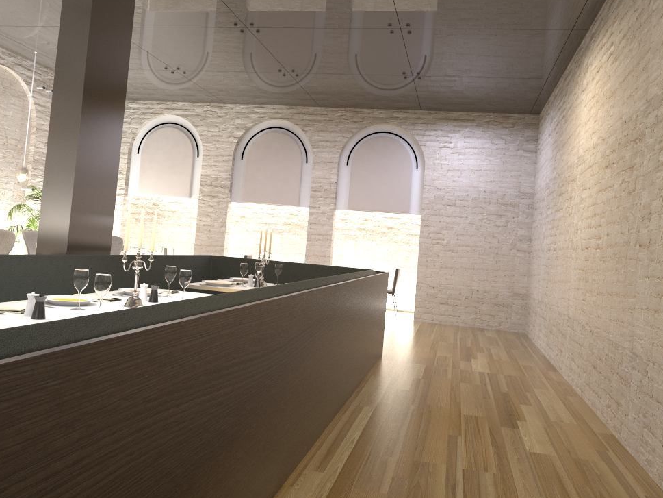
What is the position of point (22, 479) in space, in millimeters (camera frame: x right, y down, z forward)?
(-597, 444, 1198)

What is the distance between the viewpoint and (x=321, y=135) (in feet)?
37.6

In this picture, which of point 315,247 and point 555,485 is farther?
point 315,247

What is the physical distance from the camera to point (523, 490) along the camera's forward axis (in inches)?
133

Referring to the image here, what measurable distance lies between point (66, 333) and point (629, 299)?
4.08 meters

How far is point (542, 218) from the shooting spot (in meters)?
9.44

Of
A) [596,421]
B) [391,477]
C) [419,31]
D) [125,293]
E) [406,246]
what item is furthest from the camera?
[406,246]

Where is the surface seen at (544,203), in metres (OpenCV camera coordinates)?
(3.28, -0.71, 9.32)

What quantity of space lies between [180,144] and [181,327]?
10.9 metres

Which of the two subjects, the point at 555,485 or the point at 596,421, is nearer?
the point at 555,485

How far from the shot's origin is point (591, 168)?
6030 mm

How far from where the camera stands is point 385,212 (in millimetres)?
11301

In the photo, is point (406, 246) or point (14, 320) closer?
point (14, 320)

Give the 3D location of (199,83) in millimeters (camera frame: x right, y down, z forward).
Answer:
(-2296, -2878, 10407)

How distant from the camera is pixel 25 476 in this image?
3.96ft

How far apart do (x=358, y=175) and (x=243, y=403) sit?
362 inches

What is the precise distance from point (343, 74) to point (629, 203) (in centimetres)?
551

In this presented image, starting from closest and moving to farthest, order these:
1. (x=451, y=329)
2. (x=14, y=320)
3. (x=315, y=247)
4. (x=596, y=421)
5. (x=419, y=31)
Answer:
(x=14, y=320) → (x=596, y=421) → (x=419, y=31) → (x=451, y=329) → (x=315, y=247)

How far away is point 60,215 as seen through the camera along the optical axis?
5481mm

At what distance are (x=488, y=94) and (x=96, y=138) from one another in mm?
6314

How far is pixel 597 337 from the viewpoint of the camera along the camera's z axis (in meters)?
5.34

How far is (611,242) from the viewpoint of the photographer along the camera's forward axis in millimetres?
5064

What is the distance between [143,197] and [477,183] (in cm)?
754
